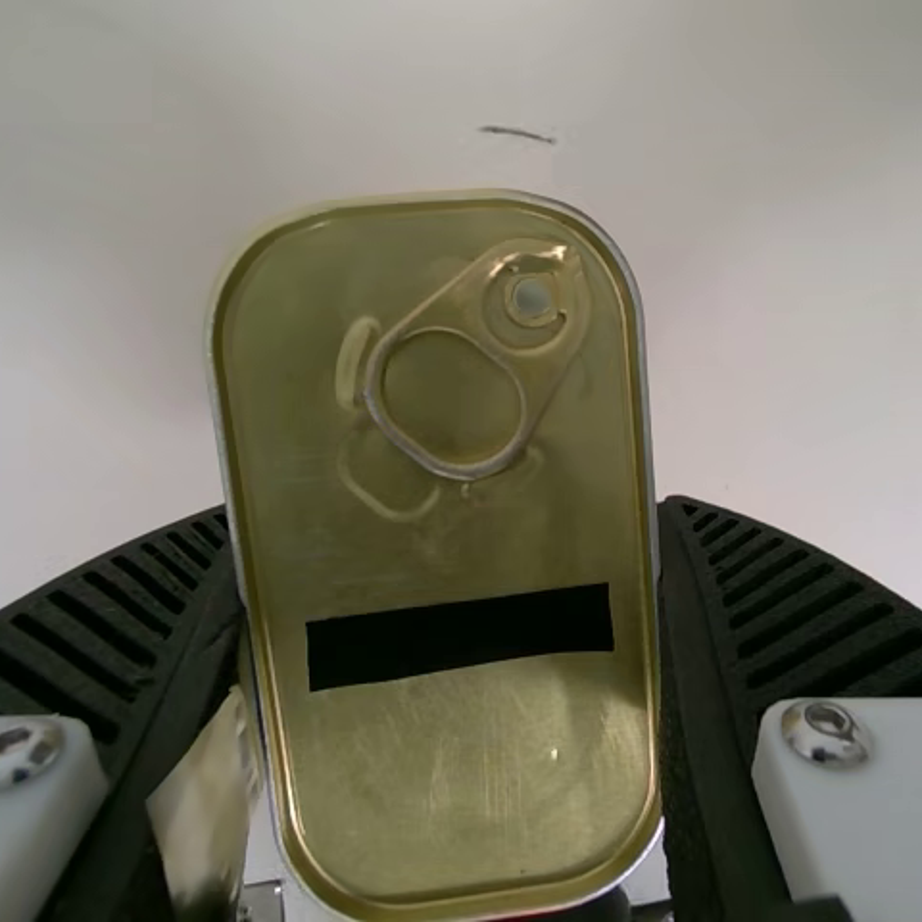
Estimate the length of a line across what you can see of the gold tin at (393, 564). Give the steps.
True span ≈ 5.6 cm
Edges: (240, 577), (655, 542)
Span in the image = √((655 − 240)² + (577 − 542)²) = 416 px
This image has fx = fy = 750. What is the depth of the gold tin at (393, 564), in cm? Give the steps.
Distance from the camera = focal length × true span ÷ span in the image = 750 × 5.6 ÷ 416 = 10.1 cm
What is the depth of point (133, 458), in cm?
22.1
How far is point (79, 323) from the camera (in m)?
0.21
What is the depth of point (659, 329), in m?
0.25
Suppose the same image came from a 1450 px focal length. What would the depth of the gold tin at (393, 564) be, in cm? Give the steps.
Distance from the camera = focal length × true span ÷ span in the image = 1450 × 5.6 ÷ 416 = 19.5 cm
